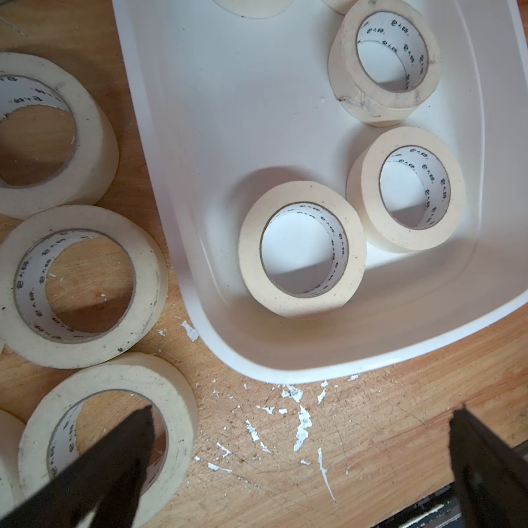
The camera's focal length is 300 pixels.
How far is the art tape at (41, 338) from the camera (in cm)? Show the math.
Real span ≈ 11.3 cm
Edges: (47, 210), (105, 360)
Span in pixels = √((105 − 47)² + (360 − 210)²) = 161 px
Depth = focal length × real span ÷ span in pixels = 300 × 11.3 ÷ 161 = 21.1 cm
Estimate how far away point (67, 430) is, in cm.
23.2
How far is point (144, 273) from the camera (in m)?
0.232
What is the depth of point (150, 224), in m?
0.269
